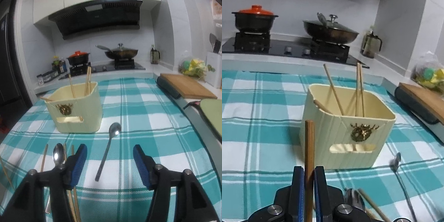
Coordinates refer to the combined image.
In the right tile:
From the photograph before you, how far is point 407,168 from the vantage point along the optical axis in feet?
1.39

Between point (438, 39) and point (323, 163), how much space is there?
1096mm

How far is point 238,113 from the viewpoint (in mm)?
436

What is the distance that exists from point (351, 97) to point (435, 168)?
0.988 ft

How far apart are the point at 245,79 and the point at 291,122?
0.30 metres

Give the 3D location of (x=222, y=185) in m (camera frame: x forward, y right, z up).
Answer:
(0.252, -0.176, -0.120)

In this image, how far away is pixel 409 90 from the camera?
0.74 m

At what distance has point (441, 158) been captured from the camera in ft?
1.64

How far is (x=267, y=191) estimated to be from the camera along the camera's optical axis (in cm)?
27.4

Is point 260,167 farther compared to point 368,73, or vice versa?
point 368,73

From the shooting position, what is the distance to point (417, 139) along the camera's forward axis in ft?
1.82

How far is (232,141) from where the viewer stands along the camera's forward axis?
34.5 centimetres

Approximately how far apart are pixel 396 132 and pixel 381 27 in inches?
38.99

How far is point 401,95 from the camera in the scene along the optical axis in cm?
76.7

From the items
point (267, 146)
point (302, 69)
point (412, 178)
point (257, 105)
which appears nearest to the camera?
point (267, 146)

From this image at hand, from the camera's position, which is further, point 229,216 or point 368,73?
point 368,73

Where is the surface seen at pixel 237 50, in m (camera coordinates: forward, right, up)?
(0.738, -0.417, 0.279)
